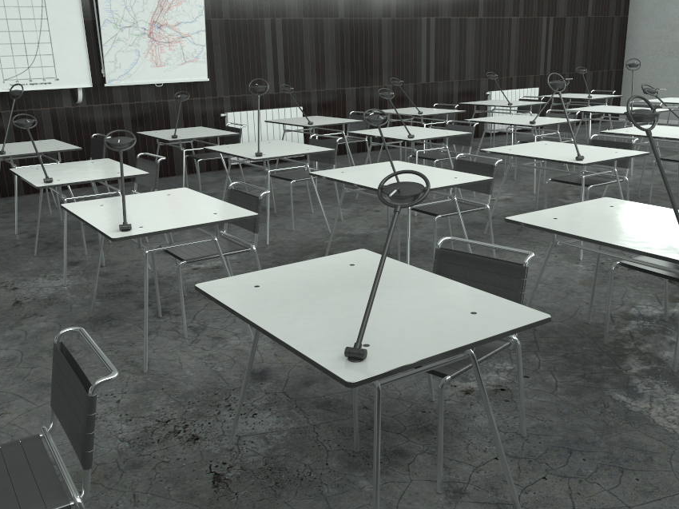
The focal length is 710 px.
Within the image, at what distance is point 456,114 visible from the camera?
10509 millimetres

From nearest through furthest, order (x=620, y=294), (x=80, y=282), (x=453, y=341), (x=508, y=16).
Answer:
1. (x=453, y=341)
2. (x=620, y=294)
3. (x=80, y=282)
4. (x=508, y=16)

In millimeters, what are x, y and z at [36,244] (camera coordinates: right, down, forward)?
(-2191, -69, 5066)

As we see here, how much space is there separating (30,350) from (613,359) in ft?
9.09

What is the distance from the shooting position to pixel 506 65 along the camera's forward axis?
10851mm

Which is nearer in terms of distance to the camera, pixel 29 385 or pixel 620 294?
pixel 29 385

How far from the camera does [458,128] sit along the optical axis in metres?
6.64

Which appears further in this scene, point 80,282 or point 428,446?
point 80,282

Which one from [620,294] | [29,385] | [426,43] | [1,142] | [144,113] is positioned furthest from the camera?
[426,43]

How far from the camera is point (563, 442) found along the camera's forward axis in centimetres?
261

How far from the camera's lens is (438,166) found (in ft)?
27.6

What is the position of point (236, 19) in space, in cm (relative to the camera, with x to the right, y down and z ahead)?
(-122, -276, 823)

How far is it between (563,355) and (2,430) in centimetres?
242

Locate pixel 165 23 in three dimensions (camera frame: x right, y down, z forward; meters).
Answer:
(-1.90, -2.53, 7.65)

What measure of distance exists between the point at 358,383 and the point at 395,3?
8650 mm

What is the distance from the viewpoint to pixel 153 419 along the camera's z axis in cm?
281

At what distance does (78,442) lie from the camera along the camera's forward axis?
1669 mm

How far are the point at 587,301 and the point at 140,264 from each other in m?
2.88

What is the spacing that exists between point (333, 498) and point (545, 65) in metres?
10.3

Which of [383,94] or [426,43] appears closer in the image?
[383,94]

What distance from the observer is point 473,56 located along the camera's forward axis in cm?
1044

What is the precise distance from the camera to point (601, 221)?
3011 millimetres

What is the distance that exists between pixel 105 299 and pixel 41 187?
77 centimetres
